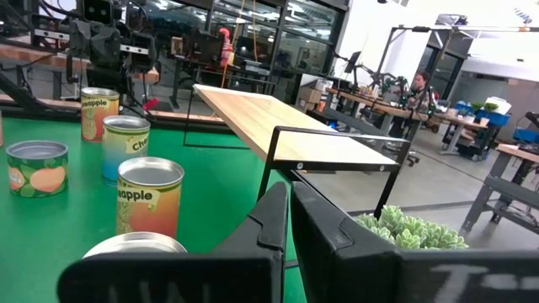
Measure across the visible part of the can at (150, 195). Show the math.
Physical size ≈ 6.3 cm
Edges: (117, 194), (179, 197)
Apparent size = √((179 − 117)² + (197 − 194)²) = 62 px
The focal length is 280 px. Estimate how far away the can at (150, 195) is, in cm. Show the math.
Depth = focal length × physical size ÷ apparent size = 280 × 6.3 ÷ 62 = 28.5 cm
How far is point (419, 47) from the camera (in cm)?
370.6
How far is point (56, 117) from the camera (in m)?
0.612
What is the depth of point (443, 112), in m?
4.089
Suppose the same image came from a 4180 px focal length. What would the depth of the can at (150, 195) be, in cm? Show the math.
Depth = focal length × physical size ÷ apparent size = 4180 × 6.3 ÷ 62 = 424.7 cm
